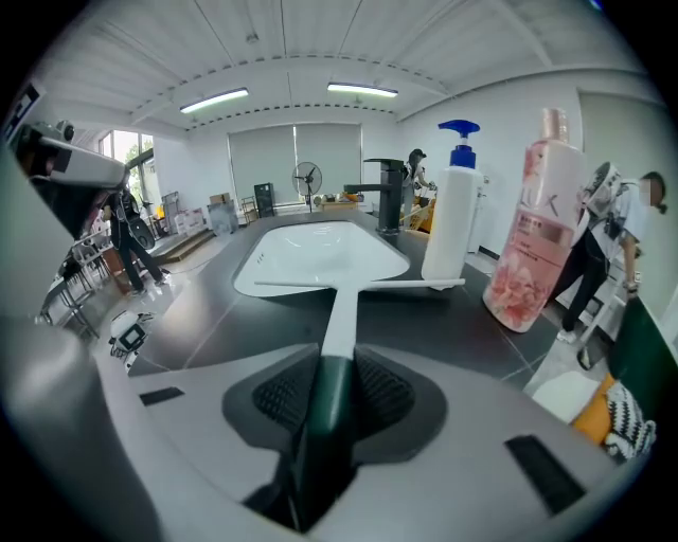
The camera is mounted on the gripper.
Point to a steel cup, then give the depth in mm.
not in the image

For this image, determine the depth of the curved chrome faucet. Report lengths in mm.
not in this picture

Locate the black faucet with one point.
[387, 197]

